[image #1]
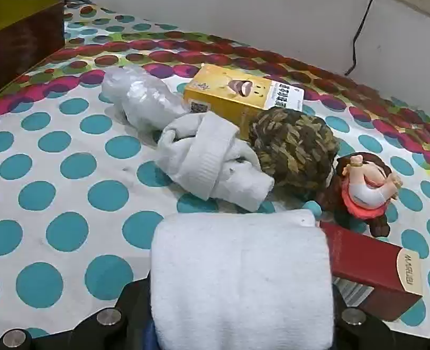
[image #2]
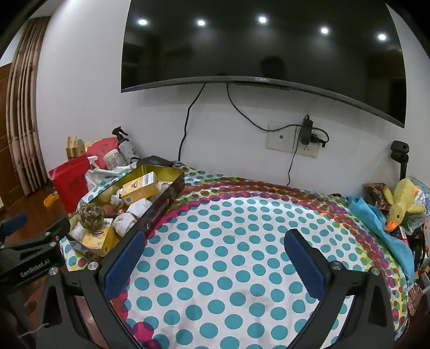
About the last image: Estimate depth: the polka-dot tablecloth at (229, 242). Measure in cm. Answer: Around 31.2 cm.
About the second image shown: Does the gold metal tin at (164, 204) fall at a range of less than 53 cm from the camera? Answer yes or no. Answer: Yes.
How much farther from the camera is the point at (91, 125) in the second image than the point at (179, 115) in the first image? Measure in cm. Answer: 51.2 cm.
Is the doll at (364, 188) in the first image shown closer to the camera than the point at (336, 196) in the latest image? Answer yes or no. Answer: Yes.
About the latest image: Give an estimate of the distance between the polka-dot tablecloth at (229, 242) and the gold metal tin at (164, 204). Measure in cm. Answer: Around 16.8 cm.
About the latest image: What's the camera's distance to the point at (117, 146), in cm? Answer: Around 62.0 cm.
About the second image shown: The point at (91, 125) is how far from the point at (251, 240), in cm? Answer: Around 97.9 cm.
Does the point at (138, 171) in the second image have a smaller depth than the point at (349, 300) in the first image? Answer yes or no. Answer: No.
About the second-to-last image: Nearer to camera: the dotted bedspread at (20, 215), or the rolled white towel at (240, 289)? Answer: The rolled white towel.
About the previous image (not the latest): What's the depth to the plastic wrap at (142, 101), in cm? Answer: Around 20.7 cm.
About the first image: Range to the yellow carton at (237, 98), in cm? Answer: Around 22.5 cm.
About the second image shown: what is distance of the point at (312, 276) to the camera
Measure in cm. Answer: Around 6.4 cm.
